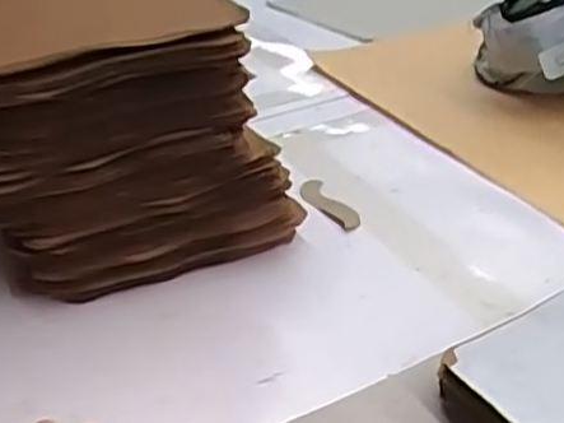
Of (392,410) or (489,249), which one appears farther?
(489,249)

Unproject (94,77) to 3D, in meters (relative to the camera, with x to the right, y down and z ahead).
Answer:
(-0.108, -0.077, 0.442)

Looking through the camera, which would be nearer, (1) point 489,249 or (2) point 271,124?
(1) point 489,249

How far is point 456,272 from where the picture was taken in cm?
54.4

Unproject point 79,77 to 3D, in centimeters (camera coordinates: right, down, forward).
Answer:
(-11.6, -7.7, 44.1)

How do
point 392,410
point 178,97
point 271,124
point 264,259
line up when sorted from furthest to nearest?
point 271,124 > point 264,259 > point 178,97 > point 392,410

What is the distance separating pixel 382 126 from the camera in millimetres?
716

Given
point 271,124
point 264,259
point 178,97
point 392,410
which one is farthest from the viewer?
point 271,124

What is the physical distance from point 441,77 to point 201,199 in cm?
42.5

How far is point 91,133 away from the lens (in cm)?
46.5

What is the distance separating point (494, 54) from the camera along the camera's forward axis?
2.503 ft

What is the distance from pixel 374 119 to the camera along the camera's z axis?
28.93 inches

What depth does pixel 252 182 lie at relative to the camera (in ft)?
1.718

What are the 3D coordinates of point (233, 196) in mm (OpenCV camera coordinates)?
(-33, -10, 518)

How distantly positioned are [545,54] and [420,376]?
1.301ft

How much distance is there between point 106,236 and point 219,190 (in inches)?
3.14

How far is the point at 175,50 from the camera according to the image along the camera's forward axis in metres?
0.458

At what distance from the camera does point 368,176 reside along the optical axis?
657 millimetres

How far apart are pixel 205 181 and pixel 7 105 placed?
13.4 centimetres

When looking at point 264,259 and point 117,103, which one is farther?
point 264,259

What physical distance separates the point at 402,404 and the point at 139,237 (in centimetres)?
19.8

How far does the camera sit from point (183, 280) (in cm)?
53.2

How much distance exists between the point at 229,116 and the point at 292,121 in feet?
0.842
